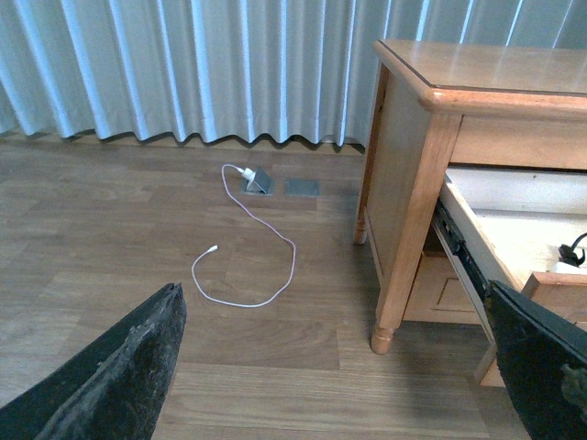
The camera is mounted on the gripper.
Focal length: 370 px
The camera sees the spot at (159,170) at a depth of 1391 mm.
The spot at (159,170) lies at a distance from the spot at (354,234) of about 809 mm.
Measured in 3D, the distance from the spot at (293,306) to the spot at (314,152) is 906 mm.
From the viewpoint of this photo, the spot at (69,49) is 1355 mm away.
The spot at (314,152) appears at a camera distance of 1578 mm.
Along the viewing axis, the spot at (354,234) lies beyond the spot at (442,232) by 546 mm.
